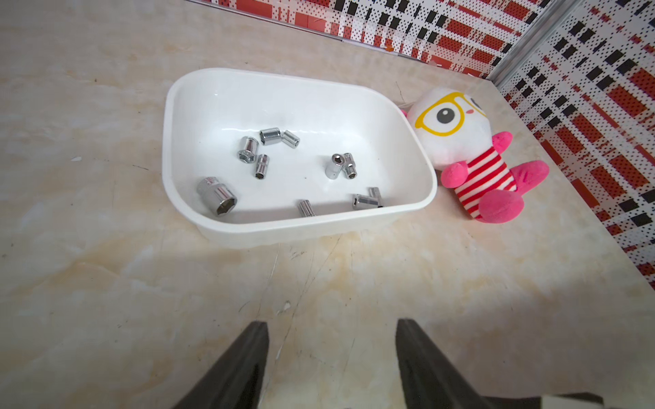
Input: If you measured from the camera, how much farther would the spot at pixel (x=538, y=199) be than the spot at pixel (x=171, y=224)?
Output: About 0.217m
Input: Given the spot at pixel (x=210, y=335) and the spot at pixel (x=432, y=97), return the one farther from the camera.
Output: The spot at pixel (x=432, y=97)
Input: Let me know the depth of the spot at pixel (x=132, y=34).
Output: About 0.301m
